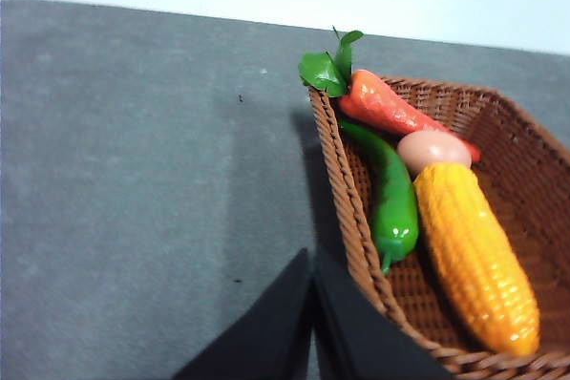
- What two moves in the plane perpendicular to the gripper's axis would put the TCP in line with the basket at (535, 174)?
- right 17.6cm and down 6.5cm
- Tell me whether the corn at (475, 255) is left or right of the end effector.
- right
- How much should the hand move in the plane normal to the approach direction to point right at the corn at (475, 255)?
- right 8.8cm and down 6.4cm
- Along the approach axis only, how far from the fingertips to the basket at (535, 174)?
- 21.5cm
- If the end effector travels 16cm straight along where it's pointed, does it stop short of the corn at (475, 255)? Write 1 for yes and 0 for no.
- 0
